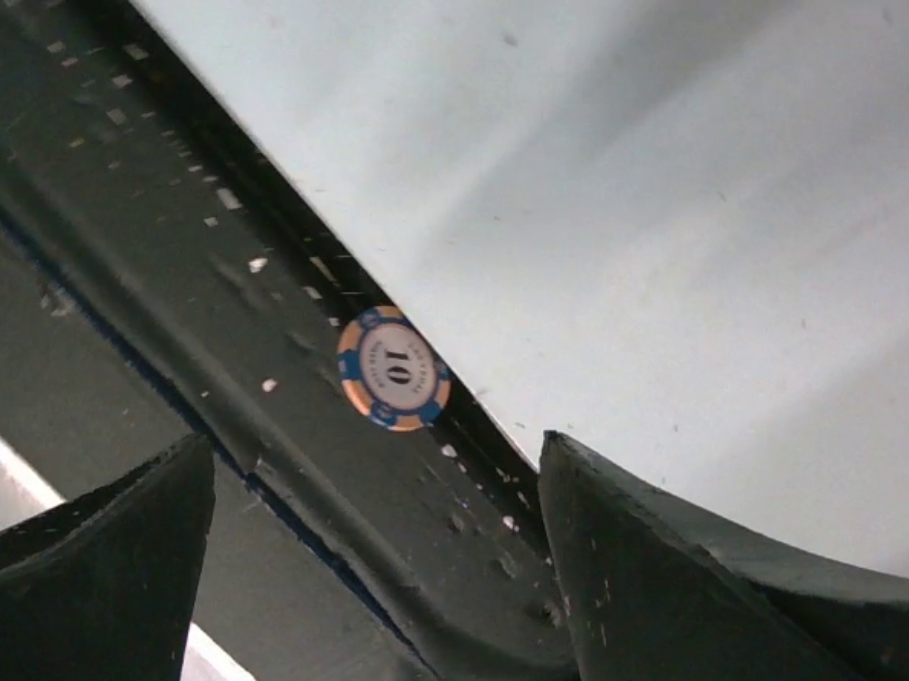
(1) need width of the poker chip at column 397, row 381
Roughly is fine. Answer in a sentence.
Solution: Width-wise, the poker chip at column 397, row 381 comes in at 39 millimetres.
